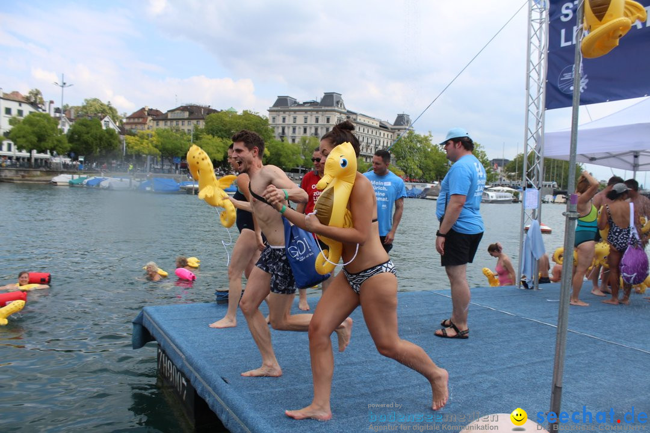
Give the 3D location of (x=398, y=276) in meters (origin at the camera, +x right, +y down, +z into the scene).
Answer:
(2.15, 1.76, 14.09)

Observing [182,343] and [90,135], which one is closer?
[182,343]

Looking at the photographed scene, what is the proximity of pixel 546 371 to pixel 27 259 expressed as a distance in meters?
14.6

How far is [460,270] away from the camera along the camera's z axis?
5395 mm

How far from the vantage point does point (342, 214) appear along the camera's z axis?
3.18m

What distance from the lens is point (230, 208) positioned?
4547mm

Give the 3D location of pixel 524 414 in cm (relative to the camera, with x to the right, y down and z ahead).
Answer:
(106, 106, 255)

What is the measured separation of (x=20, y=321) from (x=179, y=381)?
4.65 m

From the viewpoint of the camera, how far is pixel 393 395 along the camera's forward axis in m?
3.84

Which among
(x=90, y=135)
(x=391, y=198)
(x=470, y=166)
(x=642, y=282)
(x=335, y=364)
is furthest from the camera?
(x=90, y=135)

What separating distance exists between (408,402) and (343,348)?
32.8 inches

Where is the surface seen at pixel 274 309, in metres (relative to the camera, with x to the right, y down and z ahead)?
(-0.43, 0.80, 4.11)

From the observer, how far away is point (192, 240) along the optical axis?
20781 millimetres

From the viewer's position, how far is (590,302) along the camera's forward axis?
759cm

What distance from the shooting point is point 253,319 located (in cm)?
416

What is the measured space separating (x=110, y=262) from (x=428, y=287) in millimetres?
9249

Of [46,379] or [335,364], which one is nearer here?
[335,364]

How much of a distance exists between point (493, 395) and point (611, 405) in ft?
2.92

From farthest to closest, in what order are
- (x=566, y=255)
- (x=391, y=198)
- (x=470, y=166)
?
(x=391, y=198), (x=470, y=166), (x=566, y=255)

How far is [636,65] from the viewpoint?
784 cm

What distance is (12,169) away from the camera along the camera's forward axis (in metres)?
57.6

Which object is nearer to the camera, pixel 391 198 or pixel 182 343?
pixel 182 343

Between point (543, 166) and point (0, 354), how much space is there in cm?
884
